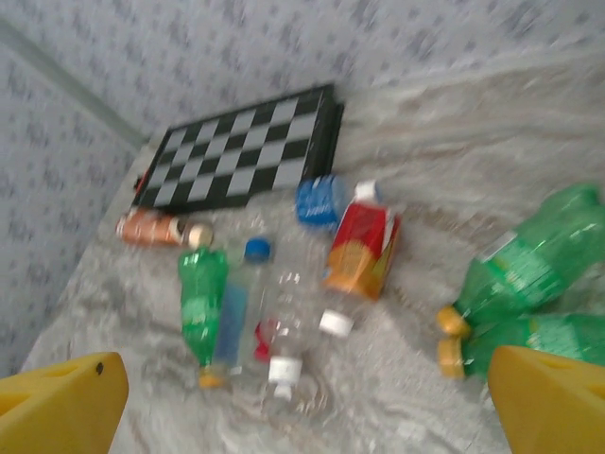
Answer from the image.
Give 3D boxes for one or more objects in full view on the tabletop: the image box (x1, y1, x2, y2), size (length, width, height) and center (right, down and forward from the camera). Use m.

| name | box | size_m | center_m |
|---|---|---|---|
| red juice carton | [323, 181, 401, 301] | [0.123, 0.055, 0.064] | [0.072, 0.017, 0.380] |
| clear plastic bottle | [319, 291, 369, 339] | [0.039, 0.036, 0.047] | [0.042, 0.090, 0.362] |
| clear plastic bottle | [261, 268, 320, 400] | [0.117, 0.055, 0.057] | [-0.007, 0.109, 0.375] |

